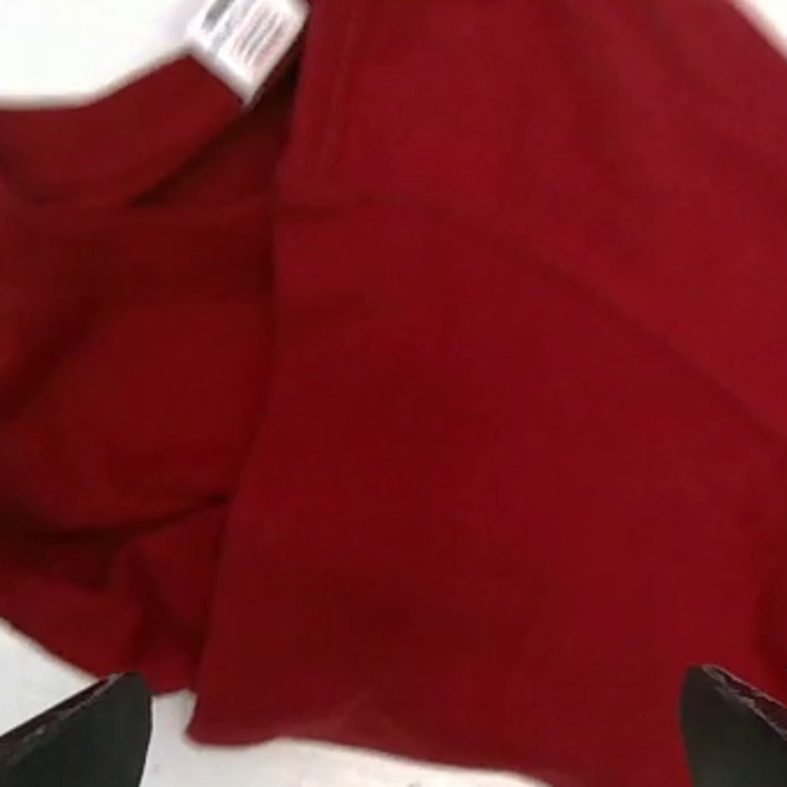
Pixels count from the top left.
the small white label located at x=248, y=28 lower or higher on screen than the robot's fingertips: higher
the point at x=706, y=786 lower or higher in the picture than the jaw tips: lower
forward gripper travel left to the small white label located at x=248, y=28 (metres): 0.164
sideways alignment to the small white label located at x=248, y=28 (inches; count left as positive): 1.8
